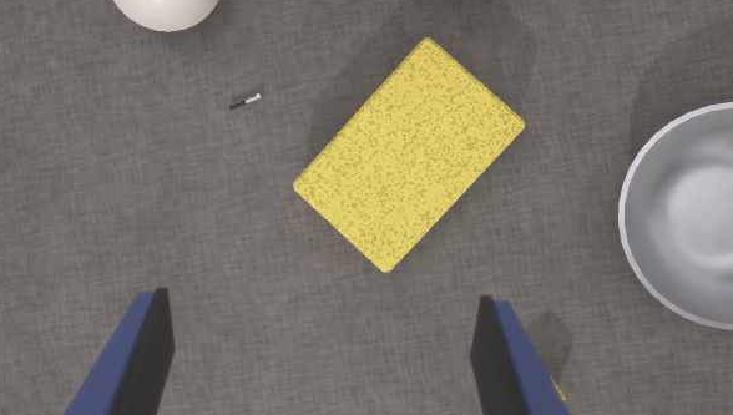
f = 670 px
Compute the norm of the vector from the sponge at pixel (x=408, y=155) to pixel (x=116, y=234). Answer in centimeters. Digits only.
19.3
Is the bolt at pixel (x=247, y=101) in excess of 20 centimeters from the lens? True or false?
true
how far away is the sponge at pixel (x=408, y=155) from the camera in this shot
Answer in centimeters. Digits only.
36.6
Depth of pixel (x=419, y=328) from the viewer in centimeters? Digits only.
40.5
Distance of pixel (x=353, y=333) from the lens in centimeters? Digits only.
40.8
